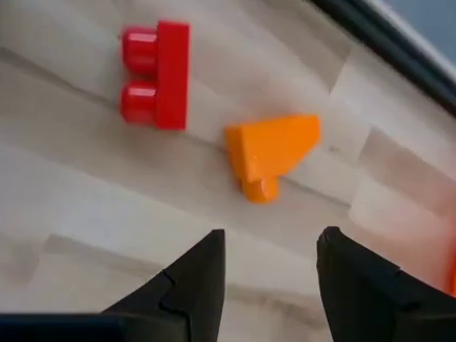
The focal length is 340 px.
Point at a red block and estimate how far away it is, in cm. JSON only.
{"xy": [159, 75], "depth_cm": 19.8}
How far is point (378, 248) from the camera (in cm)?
33.2
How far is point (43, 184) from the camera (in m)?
0.211
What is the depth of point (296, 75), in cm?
26.7
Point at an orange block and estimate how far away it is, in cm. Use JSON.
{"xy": [268, 152], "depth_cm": 23.3}
